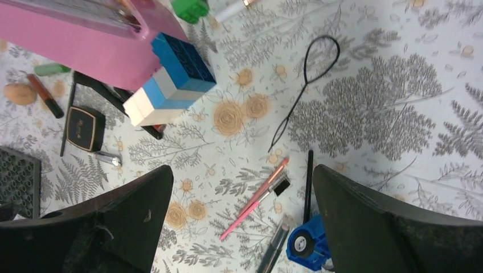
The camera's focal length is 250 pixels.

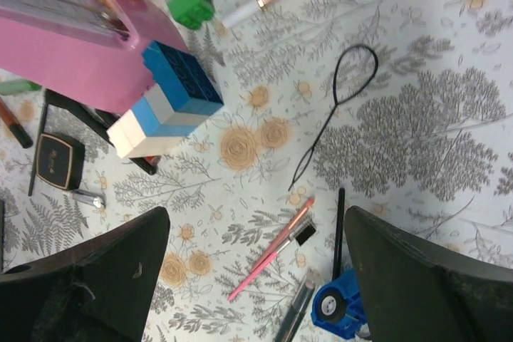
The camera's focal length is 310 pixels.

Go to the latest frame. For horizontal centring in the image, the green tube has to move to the right.
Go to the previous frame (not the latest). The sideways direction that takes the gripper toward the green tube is left.
